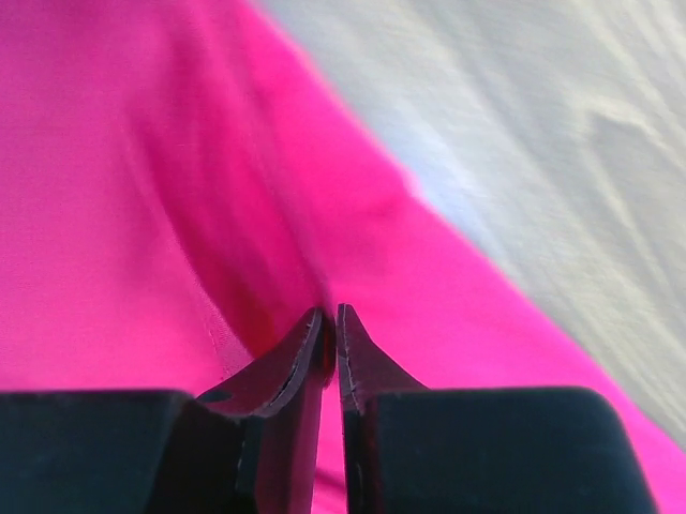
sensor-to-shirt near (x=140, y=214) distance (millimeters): 146
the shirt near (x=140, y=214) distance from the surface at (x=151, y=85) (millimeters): 43
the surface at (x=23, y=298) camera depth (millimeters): 148
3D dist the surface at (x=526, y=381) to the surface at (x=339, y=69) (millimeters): 165
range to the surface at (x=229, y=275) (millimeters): 155
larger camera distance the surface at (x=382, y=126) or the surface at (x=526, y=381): surface at (x=526, y=381)
